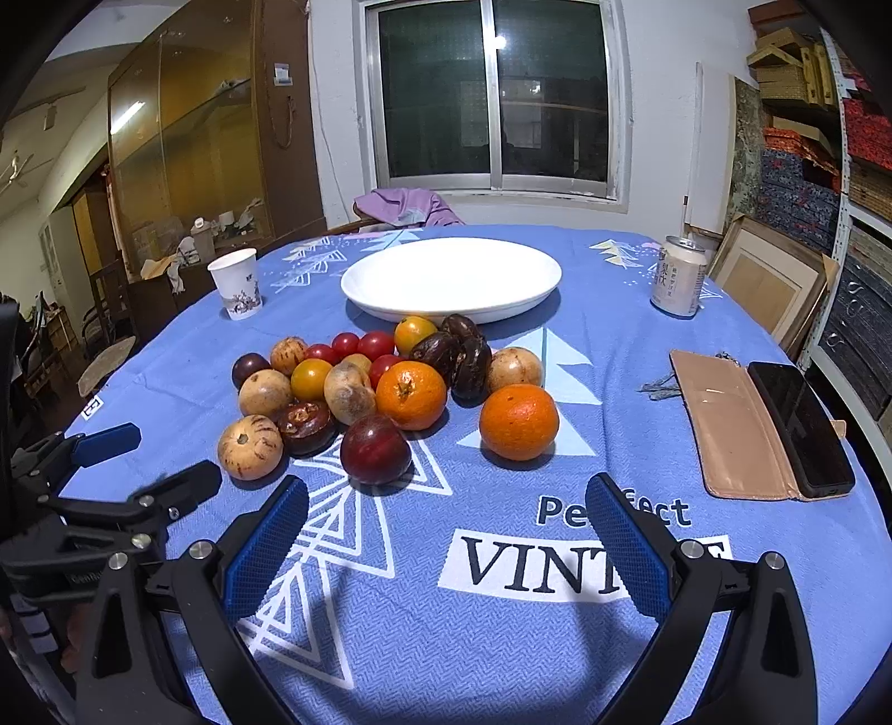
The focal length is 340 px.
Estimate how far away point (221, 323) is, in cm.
39.6
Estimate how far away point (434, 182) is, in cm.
141.1
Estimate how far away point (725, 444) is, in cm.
18.5
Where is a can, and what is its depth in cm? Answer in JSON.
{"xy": [679, 275], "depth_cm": 31.6}
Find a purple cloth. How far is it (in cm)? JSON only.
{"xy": [401, 207], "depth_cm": 113.2}
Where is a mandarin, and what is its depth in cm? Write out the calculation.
Location: (518, 419)
Edges: (479, 422), (558, 422)
Size in pixels = 558 − 479 = 79 px
Real size ≈ 4.5 cm
Depth = focal length × real size ÷ size in pixels = 340 × 4.5 ÷ 79 = 19.4 cm
